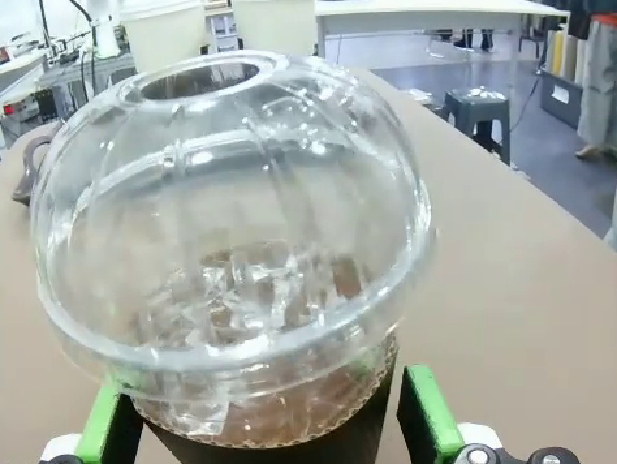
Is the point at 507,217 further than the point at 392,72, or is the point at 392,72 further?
the point at 392,72

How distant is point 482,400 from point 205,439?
0.576 ft

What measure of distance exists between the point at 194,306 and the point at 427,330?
219 millimetres

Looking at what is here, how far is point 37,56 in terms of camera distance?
196.1 centimetres

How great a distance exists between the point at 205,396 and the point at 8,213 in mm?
488

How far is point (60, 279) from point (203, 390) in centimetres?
3.6

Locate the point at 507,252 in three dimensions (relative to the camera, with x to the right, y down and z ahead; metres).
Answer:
(0.143, 0.015, 0.320)

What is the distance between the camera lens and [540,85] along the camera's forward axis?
9.935ft

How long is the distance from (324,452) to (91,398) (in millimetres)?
196

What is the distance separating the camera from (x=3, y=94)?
1.97 m

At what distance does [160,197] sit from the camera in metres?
0.07

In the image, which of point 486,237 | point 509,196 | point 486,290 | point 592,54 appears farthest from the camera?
point 592,54

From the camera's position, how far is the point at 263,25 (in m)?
0.55

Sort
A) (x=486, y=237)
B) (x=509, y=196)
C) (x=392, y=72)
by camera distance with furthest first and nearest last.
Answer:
(x=392, y=72), (x=509, y=196), (x=486, y=237)

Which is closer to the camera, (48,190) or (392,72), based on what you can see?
(48,190)

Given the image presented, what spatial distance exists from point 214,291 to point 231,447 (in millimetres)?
40

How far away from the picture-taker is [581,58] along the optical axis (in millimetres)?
2542

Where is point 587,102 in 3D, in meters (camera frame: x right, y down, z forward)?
(1.566, -0.731, 2.260)

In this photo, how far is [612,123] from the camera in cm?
220.5

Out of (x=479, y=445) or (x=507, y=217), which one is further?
(x=507, y=217)

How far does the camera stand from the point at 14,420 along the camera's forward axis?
0.734 ft

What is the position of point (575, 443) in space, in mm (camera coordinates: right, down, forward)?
(130, 103, 188)

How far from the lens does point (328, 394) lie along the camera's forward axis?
8.9 centimetres
